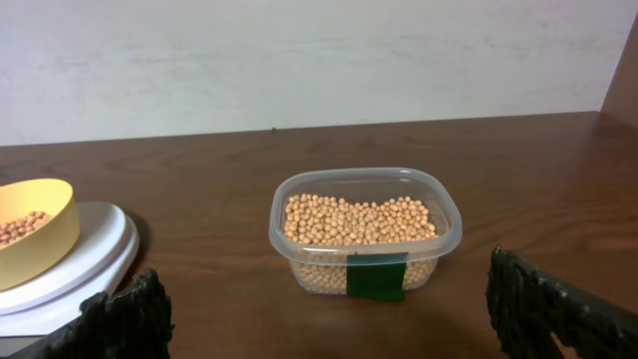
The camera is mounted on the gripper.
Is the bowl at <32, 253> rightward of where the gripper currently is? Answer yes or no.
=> No.
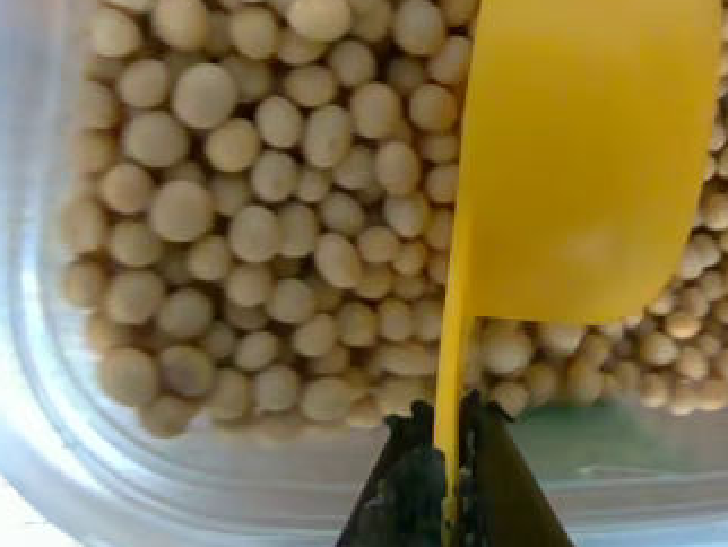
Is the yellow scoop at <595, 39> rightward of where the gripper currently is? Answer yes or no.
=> Yes.
